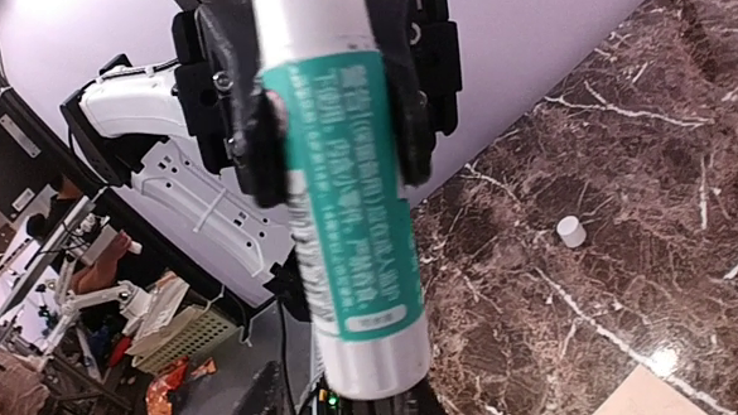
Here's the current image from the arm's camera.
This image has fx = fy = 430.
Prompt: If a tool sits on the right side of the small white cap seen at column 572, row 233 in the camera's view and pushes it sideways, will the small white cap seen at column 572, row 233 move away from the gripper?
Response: no

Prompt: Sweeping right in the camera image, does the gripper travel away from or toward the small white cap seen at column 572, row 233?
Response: toward

